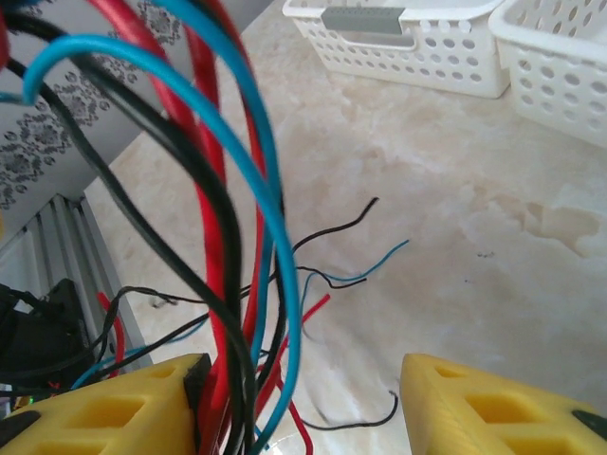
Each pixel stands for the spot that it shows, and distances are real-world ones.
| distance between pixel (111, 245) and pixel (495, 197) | 0.406 m |
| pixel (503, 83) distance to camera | 0.272 m |
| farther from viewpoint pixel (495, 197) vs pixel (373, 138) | pixel (373, 138) |
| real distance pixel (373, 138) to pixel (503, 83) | 0.106 m |
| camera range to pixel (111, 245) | 0.440 m |
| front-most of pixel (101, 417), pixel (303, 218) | pixel (101, 417) |
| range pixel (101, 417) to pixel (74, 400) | 0.006 m |
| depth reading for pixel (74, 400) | 0.068 m |
